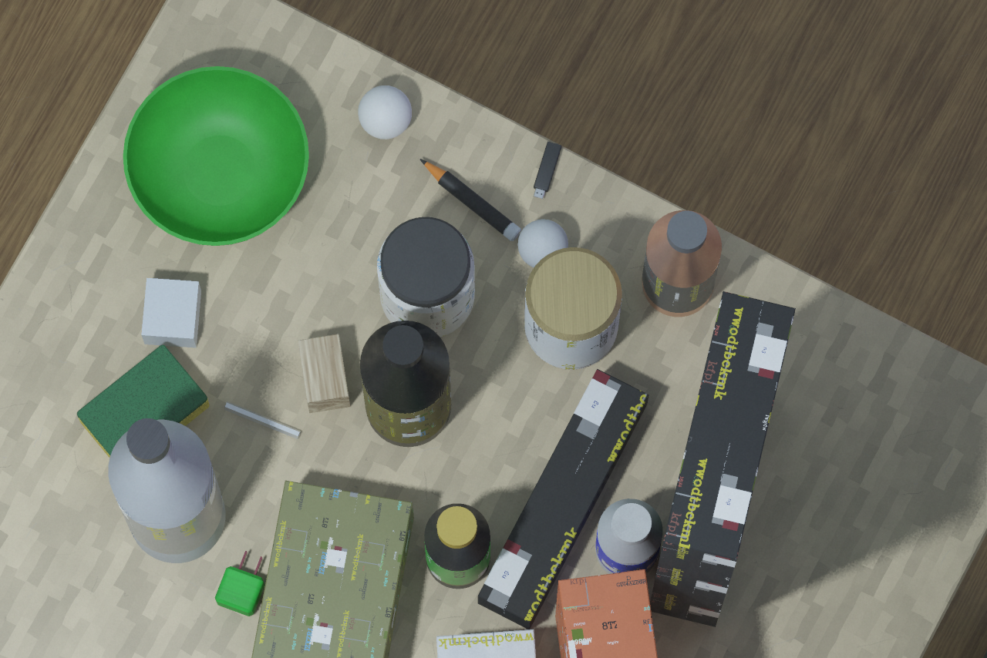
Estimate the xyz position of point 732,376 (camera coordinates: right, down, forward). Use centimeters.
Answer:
(17.1, 3.4, 310.6)

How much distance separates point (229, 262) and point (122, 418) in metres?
0.158

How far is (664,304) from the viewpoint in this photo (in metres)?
3.398

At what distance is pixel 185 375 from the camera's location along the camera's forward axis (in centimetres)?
338.5

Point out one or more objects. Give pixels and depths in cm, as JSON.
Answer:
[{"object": "block", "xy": [171, 313], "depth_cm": 339.5}]

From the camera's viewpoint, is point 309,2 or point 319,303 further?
point 309,2

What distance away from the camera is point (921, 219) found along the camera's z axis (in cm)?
435.0

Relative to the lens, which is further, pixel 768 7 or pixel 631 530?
pixel 768 7

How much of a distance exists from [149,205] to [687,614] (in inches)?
20.94

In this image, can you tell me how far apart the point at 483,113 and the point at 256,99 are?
0.182 m

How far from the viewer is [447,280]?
331.7 centimetres

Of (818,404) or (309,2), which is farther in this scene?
(309,2)

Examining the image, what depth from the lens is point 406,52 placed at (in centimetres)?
438.9

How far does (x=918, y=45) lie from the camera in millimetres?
4391

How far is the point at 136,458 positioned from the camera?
310.9 cm

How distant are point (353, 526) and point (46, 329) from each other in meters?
0.307

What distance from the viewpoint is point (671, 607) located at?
131.27 inches

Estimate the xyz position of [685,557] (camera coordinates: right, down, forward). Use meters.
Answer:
(0.138, 0.164, 3.116)
